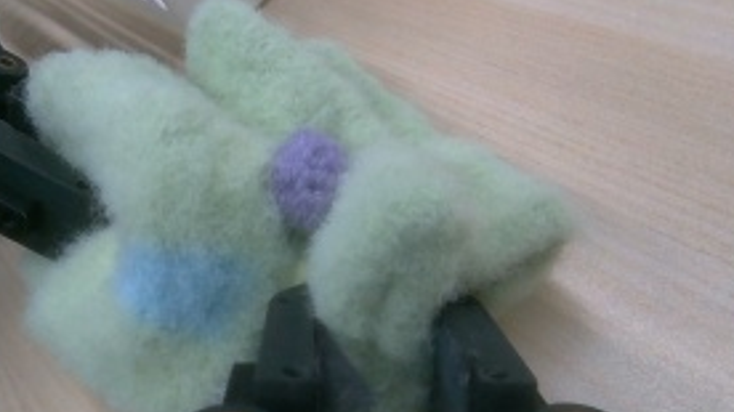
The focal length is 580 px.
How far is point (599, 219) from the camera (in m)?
0.12
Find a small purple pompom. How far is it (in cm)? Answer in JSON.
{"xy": [309, 158], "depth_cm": 11.1}
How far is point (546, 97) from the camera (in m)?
0.14
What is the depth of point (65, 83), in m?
0.12
